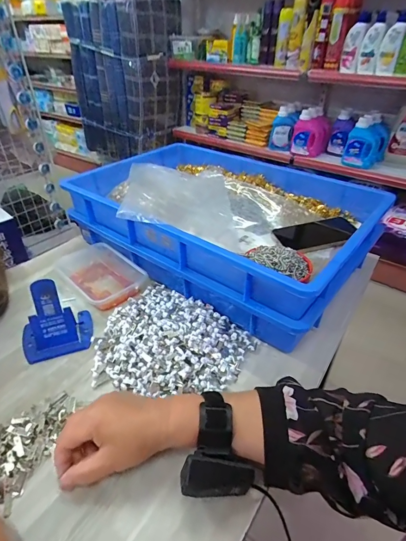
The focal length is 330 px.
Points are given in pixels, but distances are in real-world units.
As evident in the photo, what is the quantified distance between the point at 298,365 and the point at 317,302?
10.3 cm

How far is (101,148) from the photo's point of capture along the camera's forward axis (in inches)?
96.18

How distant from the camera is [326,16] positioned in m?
1.273

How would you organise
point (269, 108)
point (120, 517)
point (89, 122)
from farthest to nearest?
point (89, 122)
point (269, 108)
point (120, 517)

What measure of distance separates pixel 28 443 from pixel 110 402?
0.381ft

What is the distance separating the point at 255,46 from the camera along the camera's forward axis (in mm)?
1667

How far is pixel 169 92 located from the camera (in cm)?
219.0

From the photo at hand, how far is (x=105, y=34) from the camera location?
74.43 inches

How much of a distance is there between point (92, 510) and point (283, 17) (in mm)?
1938

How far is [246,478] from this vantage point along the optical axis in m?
0.327

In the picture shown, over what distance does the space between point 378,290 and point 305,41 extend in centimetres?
114.0

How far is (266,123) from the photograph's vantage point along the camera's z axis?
70.88 inches

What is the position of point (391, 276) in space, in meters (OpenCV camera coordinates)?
(0.874, 0.027, 1.528)

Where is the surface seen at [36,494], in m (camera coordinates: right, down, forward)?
(-0.173, 0.233, 0.342)

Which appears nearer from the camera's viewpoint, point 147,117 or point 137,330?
point 137,330

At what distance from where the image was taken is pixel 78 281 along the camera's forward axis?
642mm

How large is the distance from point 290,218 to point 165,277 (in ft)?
0.904

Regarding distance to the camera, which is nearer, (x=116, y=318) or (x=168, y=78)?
(x=116, y=318)

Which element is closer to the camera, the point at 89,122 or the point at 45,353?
the point at 45,353

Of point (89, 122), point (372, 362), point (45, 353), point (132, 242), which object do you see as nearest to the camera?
point (45, 353)

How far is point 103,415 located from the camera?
1.119ft

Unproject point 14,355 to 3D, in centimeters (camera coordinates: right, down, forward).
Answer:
(-28.1, 12.6, 49.0)

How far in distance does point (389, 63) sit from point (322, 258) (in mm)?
1013
